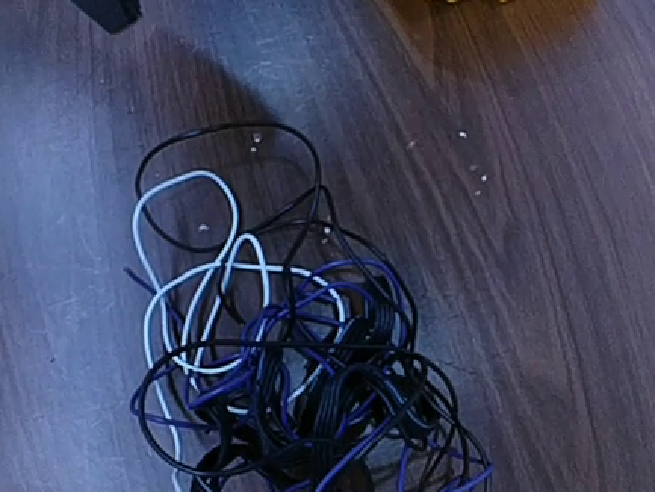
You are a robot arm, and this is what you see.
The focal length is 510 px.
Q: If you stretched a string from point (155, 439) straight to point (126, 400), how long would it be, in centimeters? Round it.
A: ~2 cm
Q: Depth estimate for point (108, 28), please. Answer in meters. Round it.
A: ~0.13 m
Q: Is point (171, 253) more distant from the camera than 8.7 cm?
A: Yes
